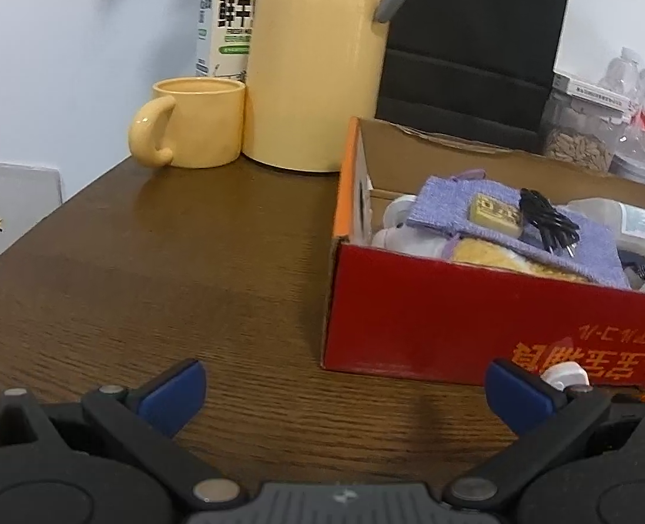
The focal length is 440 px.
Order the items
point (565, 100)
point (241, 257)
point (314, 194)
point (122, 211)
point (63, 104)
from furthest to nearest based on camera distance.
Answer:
1. point (63, 104)
2. point (565, 100)
3. point (314, 194)
4. point (122, 211)
5. point (241, 257)

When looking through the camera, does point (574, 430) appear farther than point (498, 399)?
No

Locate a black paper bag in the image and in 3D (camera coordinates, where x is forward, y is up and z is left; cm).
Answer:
[479, 31], at (46.6, 28.6, -19.2)

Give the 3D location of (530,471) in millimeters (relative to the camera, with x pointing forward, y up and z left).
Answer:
(62, -36, -35)

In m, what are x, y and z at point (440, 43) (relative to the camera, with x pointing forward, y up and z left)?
(0.485, 0.271, -0.143)

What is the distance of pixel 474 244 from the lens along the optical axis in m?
0.21

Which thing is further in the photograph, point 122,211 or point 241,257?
point 122,211

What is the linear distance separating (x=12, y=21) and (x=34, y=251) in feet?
2.34

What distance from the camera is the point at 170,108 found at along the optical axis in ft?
1.22

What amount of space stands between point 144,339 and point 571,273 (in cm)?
22.4

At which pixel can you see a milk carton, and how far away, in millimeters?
(226, 13), 432 millimeters

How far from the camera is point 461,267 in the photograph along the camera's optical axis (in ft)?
0.55

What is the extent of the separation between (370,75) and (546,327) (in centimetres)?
31.5

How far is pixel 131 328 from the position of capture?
0.22 metres

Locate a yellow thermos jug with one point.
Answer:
[317,54]

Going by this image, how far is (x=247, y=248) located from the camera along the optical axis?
0.986 ft

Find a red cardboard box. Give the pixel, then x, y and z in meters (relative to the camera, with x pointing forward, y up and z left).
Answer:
(467, 320), at (0.182, -0.026, -0.063)

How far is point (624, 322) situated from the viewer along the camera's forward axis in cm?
17.5

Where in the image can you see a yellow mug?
(197, 122)

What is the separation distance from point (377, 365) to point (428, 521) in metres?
0.15

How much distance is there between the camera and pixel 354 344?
19.7cm

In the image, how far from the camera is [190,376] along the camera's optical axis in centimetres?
12.6
